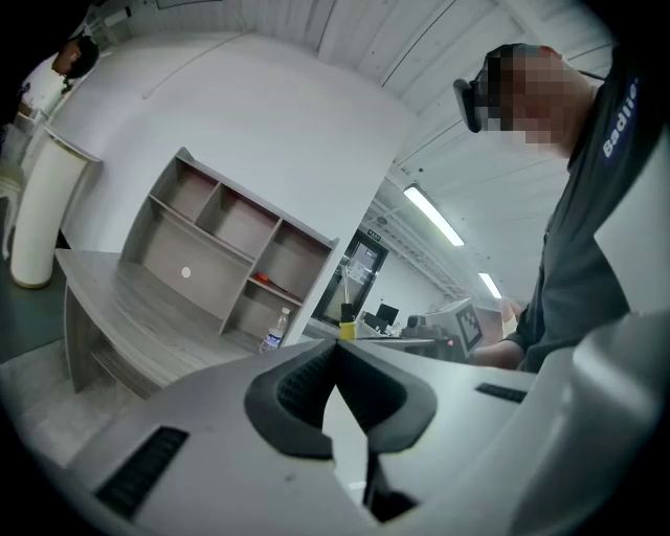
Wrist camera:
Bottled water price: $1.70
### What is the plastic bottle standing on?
The plastic bottle is standing on the wooden desk, next to the shelf unit.

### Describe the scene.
A tilted wide-angle view shows a room with white walls, a pale ceiling and a grey wooden desk with a shelf unit. A person in a dark top with a blurred face stands on the right, and another person is partly visible at the upper left. A dark gripper is in the foreground.

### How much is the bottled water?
The bottled water costs $1.70.

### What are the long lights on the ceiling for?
They are normally used to light up the room.

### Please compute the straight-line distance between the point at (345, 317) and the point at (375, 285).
roughly 3.98 m

